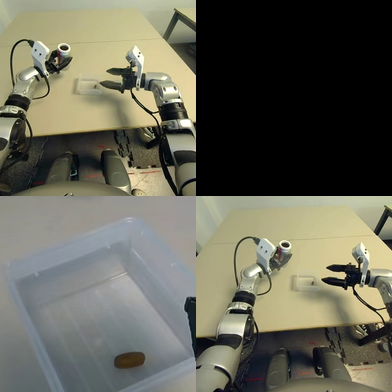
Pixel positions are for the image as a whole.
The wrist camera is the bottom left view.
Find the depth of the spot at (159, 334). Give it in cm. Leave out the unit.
26.9
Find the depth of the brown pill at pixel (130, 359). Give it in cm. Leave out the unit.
25.1
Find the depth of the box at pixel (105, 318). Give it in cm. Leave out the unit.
28.0
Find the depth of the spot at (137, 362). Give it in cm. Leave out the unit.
25.1
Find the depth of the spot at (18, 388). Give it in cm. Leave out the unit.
24.0
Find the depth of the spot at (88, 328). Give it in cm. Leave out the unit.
27.3
